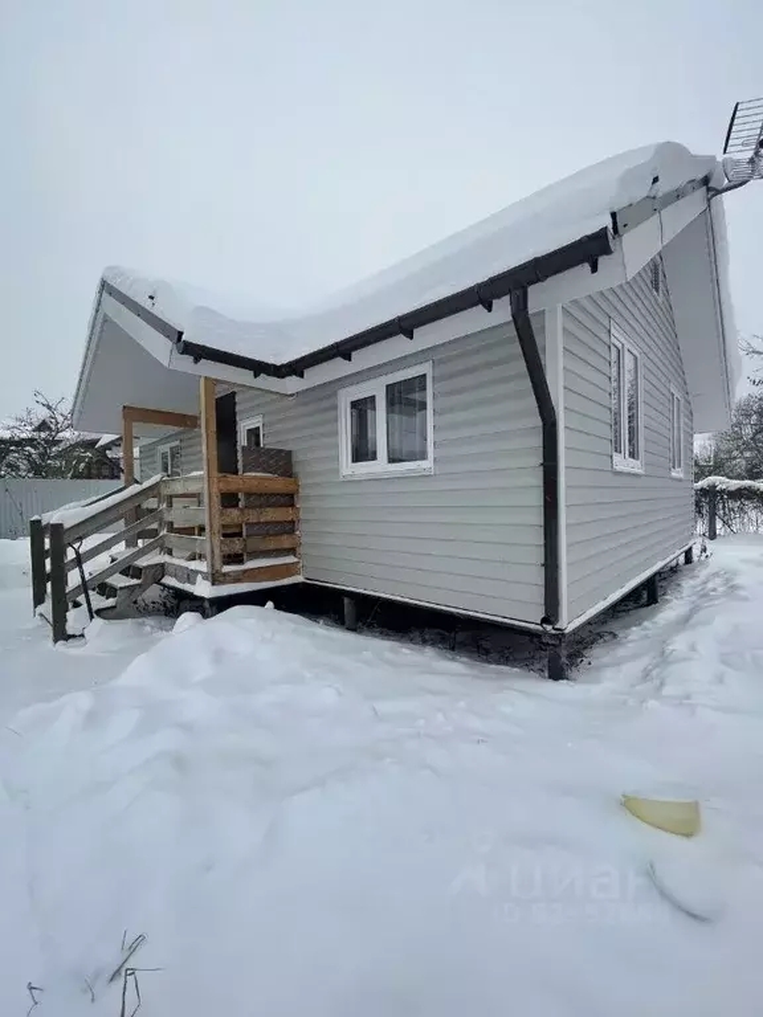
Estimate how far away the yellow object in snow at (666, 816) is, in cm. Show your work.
Edge pixels: (622, 804), (700, 812)
Actual size ≈ 31.8 cm
Size in pixels = √((700 - 622)² + (812 - 804)²) = 78 px
Focal length ≈ 490 px
Depth = focal length · actual size / size in pixels = 490 · 31.8 / 78 = 199.8 cm
